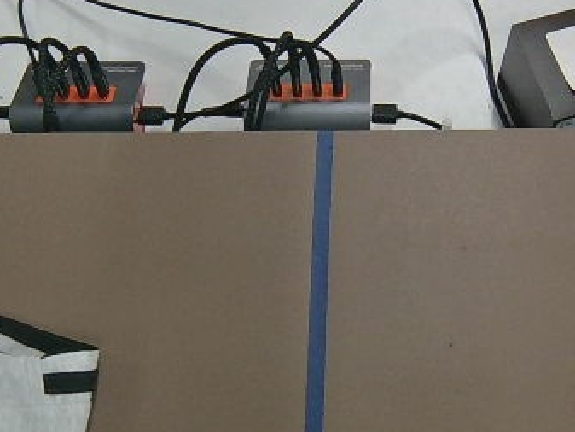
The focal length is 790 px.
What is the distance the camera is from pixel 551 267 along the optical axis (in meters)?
0.445

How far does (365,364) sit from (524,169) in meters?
0.153

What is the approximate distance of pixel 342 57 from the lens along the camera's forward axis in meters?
0.639

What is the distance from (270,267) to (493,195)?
0.139 meters

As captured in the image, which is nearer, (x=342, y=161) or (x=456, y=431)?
(x=456, y=431)

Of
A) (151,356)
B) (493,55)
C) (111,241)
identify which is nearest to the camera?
(151,356)

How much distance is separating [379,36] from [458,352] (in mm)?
307

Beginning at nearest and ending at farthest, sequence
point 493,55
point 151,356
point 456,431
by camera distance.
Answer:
point 456,431 → point 151,356 → point 493,55

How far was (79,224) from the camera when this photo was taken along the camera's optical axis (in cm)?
48.5

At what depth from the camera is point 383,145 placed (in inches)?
19.14

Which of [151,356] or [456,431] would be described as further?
[151,356]

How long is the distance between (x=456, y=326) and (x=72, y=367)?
0.212 meters

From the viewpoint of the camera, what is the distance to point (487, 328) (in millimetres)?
434

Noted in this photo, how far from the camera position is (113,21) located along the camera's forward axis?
672mm

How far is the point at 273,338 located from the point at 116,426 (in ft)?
0.324

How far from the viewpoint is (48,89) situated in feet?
1.796

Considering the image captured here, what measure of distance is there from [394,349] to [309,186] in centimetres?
11.2

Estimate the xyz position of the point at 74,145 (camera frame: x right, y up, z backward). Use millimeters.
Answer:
(-132, 43, -506)

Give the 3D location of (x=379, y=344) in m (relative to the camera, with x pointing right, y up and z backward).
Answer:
(0.052, -0.072, -0.436)

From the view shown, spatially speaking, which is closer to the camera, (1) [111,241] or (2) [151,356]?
(2) [151,356]

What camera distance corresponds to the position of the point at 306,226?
470 millimetres

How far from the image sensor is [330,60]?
0.619 meters

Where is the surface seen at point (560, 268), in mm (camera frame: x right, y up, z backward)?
(157, -30, -444)
